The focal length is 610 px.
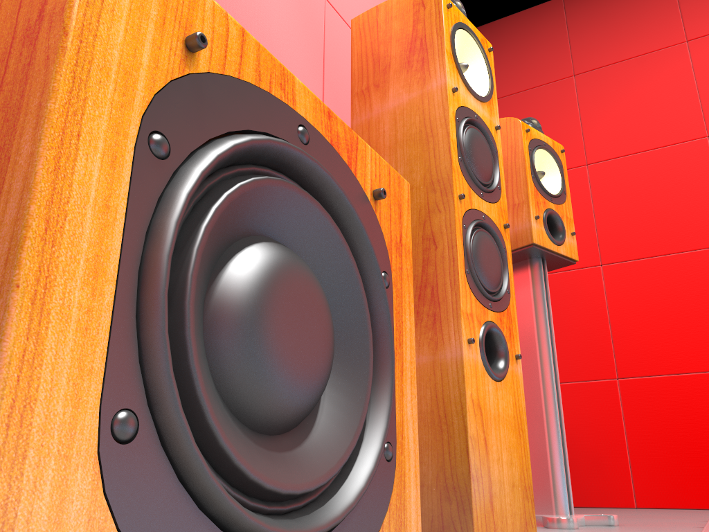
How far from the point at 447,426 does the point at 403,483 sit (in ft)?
1.56

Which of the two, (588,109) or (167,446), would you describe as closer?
(167,446)

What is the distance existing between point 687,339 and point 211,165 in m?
2.58

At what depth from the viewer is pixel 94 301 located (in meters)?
0.26

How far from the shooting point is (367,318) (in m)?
0.46

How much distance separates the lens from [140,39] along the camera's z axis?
0.30 m

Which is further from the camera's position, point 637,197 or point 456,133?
point 637,197

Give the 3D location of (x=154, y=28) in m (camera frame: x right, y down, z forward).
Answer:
(-0.10, -0.12, 0.32)

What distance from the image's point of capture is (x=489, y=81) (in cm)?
127

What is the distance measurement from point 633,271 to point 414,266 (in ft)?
6.33

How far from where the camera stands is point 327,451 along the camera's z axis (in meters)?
0.39

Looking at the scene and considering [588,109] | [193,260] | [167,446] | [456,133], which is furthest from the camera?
[588,109]

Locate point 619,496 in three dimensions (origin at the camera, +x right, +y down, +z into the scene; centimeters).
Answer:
(104, 91, 242)

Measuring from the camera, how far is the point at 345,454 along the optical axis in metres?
0.40

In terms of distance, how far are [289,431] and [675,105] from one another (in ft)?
9.55

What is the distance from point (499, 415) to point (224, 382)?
74 cm

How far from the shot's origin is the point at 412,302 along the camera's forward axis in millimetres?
544

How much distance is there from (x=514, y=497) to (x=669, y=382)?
179cm

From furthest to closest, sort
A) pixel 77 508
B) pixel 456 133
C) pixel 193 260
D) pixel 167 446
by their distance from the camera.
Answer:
1. pixel 456 133
2. pixel 193 260
3. pixel 167 446
4. pixel 77 508

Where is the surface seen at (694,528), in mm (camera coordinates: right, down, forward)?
(727, 560, 1312)

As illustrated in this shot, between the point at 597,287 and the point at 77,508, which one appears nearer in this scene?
the point at 77,508

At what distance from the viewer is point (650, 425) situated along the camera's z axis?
7.99 feet

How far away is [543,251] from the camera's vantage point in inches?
60.5
